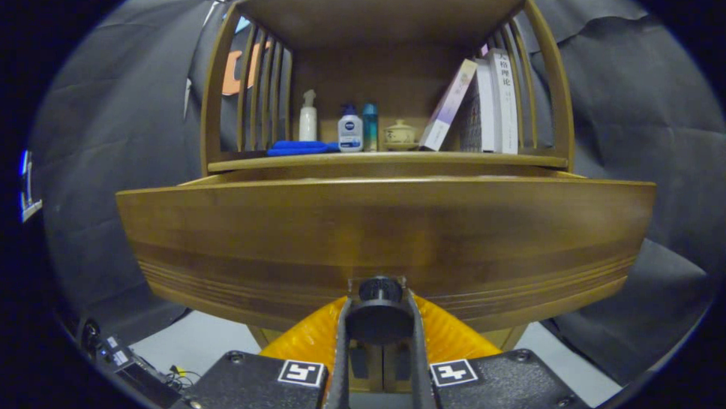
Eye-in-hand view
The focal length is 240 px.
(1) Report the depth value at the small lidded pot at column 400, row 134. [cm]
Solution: ~50.9 cm
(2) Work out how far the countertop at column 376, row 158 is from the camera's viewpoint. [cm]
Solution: ~27.6 cm
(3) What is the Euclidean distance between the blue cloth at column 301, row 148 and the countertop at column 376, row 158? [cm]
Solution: ~26.1 cm
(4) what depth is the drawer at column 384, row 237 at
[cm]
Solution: ~13.5 cm
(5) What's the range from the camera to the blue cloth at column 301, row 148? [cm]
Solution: ~48.1 cm
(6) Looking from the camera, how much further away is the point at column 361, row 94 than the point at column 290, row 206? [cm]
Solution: ~43.7 cm
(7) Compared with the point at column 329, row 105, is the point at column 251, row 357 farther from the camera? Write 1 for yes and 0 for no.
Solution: 0
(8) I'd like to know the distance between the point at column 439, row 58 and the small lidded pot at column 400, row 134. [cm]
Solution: ~30.1 cm
